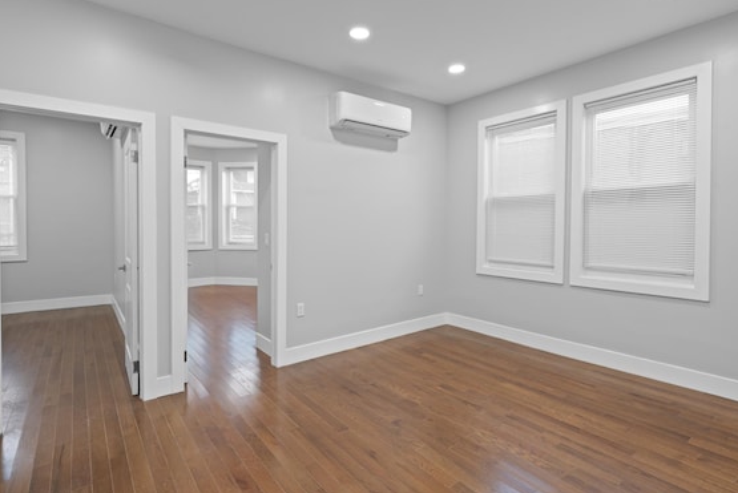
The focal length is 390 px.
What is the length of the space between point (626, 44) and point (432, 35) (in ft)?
5.64

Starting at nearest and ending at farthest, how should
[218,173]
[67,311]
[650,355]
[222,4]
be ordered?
[222,4] → [650,355] → [67,311] → [218,173]

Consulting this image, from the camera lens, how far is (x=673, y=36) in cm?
307

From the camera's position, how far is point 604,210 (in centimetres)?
362

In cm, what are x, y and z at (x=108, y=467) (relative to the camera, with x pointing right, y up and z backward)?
(-142, -120, -215)

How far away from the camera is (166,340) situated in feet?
10.0

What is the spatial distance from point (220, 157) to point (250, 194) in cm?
98

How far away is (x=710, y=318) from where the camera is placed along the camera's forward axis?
3.01 m

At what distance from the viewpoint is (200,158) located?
25.6ft

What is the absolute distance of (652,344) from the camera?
333 centimetres

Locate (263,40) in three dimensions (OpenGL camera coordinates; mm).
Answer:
(-894, 1758, -3214)

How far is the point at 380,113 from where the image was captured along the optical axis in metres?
4.04

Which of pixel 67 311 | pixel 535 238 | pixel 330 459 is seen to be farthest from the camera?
pixel 67 311

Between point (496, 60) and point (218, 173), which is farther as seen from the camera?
point (218, 173)

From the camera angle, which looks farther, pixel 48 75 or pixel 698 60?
pixel 698 60

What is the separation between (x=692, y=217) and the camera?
10.2ft

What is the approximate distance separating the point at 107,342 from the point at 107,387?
1.44 meters

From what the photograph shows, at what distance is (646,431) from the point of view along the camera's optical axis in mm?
2534

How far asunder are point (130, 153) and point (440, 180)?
3.44 meters

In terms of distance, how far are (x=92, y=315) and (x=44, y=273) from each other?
1.09 meters

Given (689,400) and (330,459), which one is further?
(689,400)

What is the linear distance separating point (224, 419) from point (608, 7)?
3.97 meters

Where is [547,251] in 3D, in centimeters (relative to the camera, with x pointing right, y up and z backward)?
(190, -5, -411)
